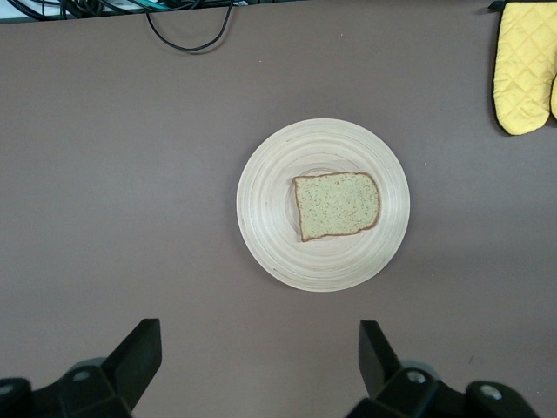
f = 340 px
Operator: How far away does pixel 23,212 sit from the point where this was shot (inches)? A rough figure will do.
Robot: In camera coordinates, pixel 23,212 has a depth of 25 inches.
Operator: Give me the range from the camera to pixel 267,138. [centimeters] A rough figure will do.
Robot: The distance from the camera to pixel 267,138 is 59 centimeters.
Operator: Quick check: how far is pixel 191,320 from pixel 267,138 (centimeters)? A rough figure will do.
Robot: From pixel 191,320 to pixel 267,138 it is 37 centimeters.
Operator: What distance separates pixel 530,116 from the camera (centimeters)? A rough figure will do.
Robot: Pixel 530,116 has a depth from the camera of 59 centimeters.
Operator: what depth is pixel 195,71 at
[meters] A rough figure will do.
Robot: The distance from the camera to pixel 195,71 is 0.62 meters.
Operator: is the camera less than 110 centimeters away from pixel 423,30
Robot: yes
